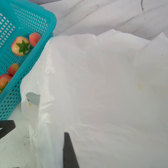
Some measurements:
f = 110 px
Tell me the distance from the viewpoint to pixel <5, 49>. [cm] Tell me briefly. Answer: The distance from the camera to pixel <5, 49> is 37 cm.
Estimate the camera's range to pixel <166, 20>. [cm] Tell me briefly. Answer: Along the camera's viewing axis, pixel <166, 20> is 31 cm out.
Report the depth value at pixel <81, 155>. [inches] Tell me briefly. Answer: From the viewpoint of this photo, pixel <81, 155> is 7 in away.
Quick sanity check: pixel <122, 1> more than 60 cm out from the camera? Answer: No
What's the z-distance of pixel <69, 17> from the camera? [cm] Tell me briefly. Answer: From the viewpoint of this photo, pixel <69, 17> is 36 cm away.
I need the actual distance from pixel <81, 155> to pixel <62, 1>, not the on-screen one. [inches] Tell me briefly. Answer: distance from pixel <81, 155> to pixel <62, 1> is roughly 17 in
